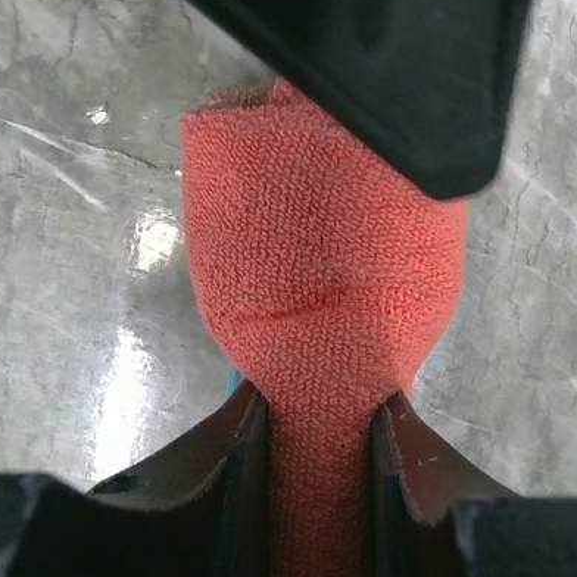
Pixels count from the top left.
Input: How far are the gripper fingertips from the orange towel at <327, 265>?
Output: 4.5 cm
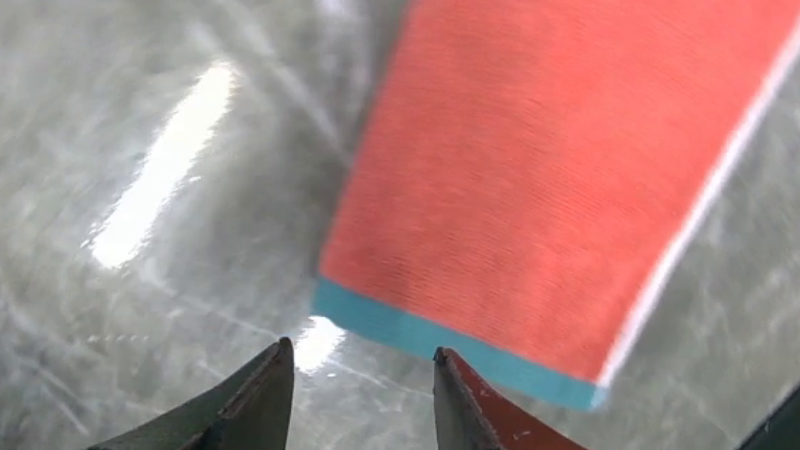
Input: How far are the gripper fingertips from the rust-orange towel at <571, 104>?
Output: 11.9 cm
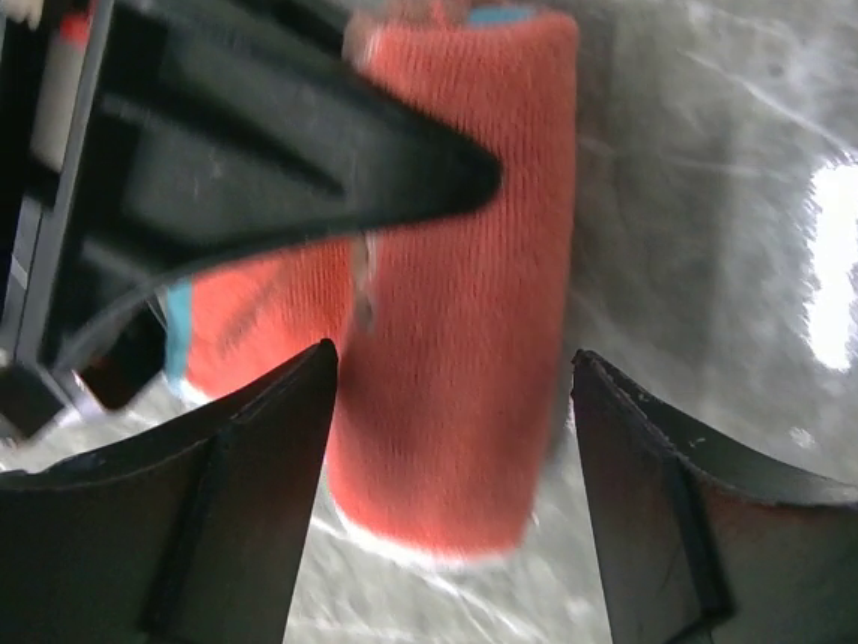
Input: How far are the gripper fingertips from the towel at <440, 313>?
Output: 1.9 cm
